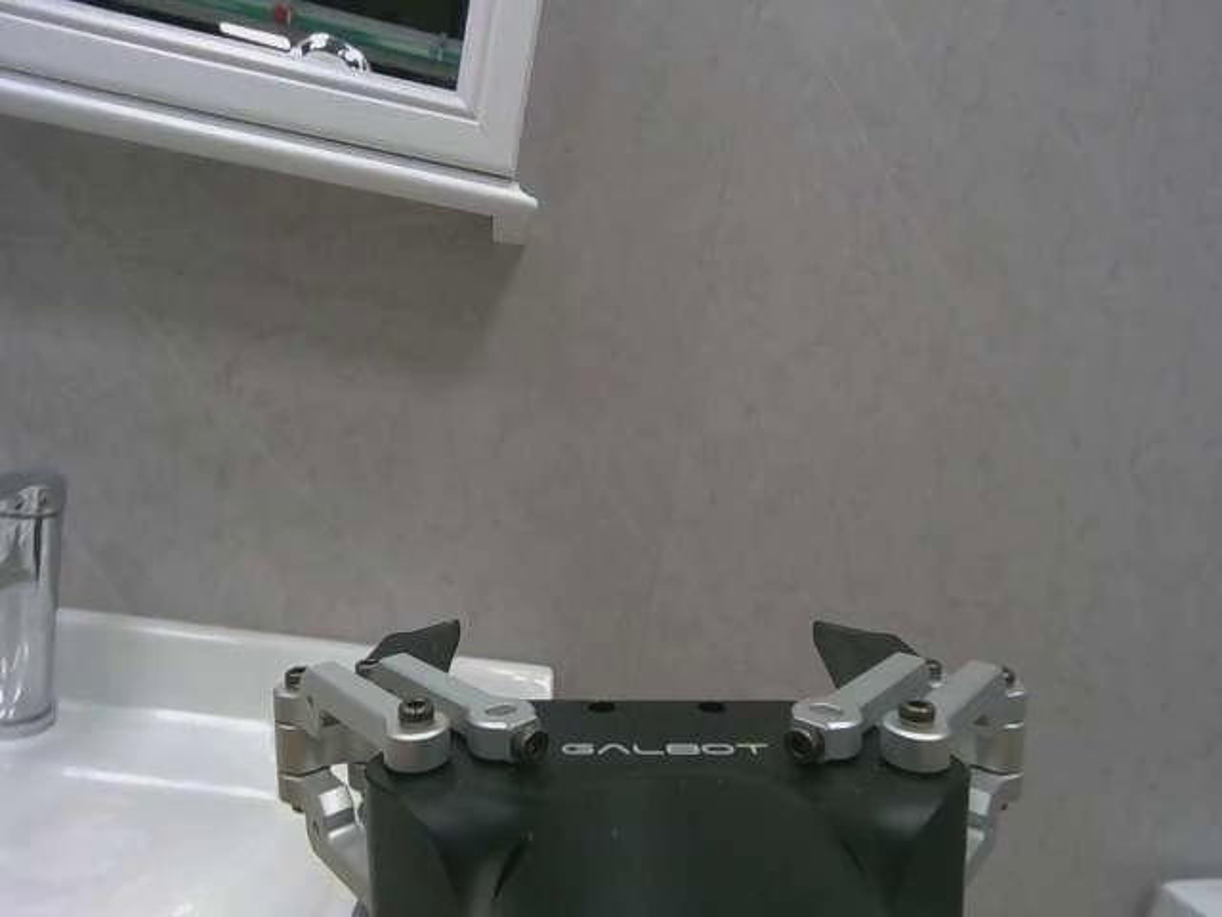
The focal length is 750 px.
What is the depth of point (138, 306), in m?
0.600
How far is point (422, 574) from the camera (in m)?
0.658
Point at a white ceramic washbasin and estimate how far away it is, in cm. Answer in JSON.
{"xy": [142, 810], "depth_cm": 51.7}
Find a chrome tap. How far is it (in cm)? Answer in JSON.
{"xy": [31, 495], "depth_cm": 51.8}
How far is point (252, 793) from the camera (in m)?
0.535
